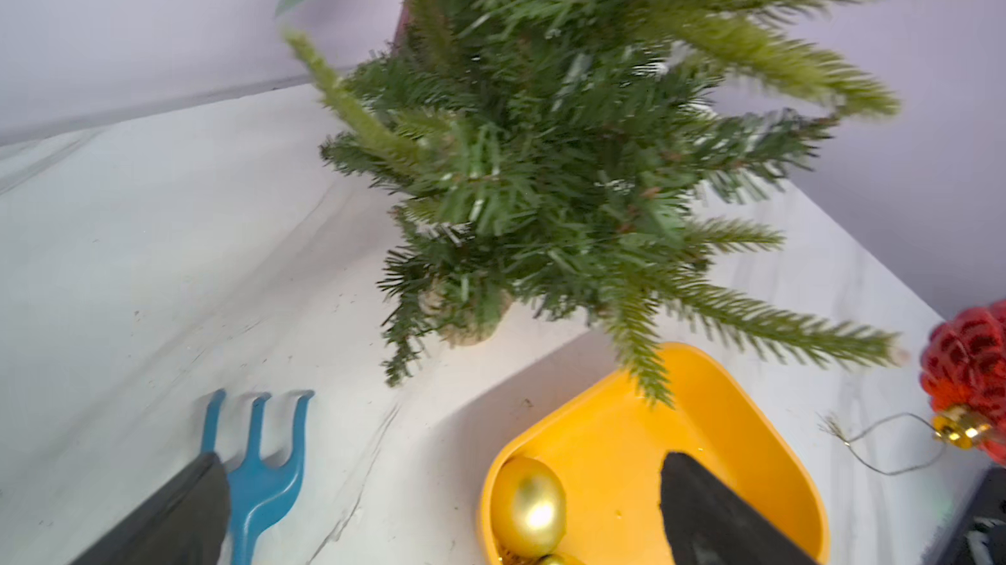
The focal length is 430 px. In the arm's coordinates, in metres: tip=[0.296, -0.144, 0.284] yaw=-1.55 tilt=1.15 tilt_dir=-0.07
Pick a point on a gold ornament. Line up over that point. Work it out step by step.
Gold ornament: at (526, 498)
Where the gripper would land: (382, 559)
Error right in the image ~ 0.093 m
Error up in the image ~ 0.030 m
Image right, in the arm's axes = (cos(yaw), sin(yaw)) = (cos(-1.55), sin(-1.55)) = (0.021, -1.000)
Image up, in the arm's axes = (-sin(yaw), cos(yaw)) = (1.000, 0.021)
Move = error right * image right + error up * image up = 0.093 * (0.021, -1.000) + 0.030 * (1.000, 0.021) = (0.032, -0.092) m
Goal = tip + move = (0.296, -0.144) + (0.032, -0.092) = (0.328, -0.236) m
Distance to move = sqrt(0.032**2 + (-0.092)**2) = 0.097 m
Already lined up (within 0.02 m)? 0.097 >= 0.02, so no
